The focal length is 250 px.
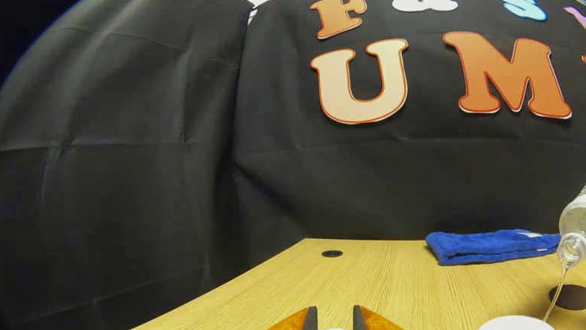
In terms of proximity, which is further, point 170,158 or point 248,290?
point 170,158

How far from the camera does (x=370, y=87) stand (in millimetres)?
719

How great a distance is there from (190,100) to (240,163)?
1.075 feet

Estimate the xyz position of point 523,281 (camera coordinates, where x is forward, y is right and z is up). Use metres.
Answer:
(0.244, 0.427, -0.225)

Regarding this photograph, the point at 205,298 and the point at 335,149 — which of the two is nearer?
the point at 205,298

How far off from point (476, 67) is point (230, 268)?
108.3 cm

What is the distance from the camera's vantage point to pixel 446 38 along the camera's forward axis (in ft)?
1.854

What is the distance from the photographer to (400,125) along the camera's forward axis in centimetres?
65.6

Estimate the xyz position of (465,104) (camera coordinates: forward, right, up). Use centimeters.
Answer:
(54.6, 46.9, 22.4)

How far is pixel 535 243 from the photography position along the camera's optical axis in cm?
32.5

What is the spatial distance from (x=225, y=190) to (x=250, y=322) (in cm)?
58.9

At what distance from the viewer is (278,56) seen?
888 mm

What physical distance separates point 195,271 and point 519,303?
76.5cm

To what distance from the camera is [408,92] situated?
25.45 inches

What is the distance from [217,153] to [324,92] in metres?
0.427

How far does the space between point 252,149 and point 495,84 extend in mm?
848

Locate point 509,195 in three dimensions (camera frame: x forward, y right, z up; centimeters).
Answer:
(46.8, 58.9, -6.3)

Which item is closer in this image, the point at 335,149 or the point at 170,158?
the point at 170,158

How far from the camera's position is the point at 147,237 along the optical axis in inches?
20.45

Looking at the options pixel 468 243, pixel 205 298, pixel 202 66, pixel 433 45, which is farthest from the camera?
pixel 202 66

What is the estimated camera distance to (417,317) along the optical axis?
0.248 m

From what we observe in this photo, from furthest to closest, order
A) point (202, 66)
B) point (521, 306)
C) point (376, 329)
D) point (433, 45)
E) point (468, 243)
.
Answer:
point (202, 66) > point (433, 45) > point (468, 243) > point (521, 306) > point (376, 329)

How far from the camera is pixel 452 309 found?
0.243 metres
